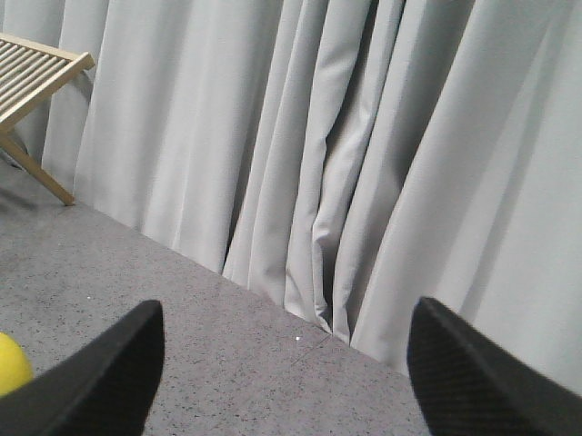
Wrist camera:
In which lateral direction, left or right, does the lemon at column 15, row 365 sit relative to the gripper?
Going by the photo, left.

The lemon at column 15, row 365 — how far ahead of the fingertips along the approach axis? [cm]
The lemon at column 15, row 365 is 16.1 cm ahead.

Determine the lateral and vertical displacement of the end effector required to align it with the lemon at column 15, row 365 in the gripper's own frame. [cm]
Shift 19.5 cm left and 14.4 cm down.

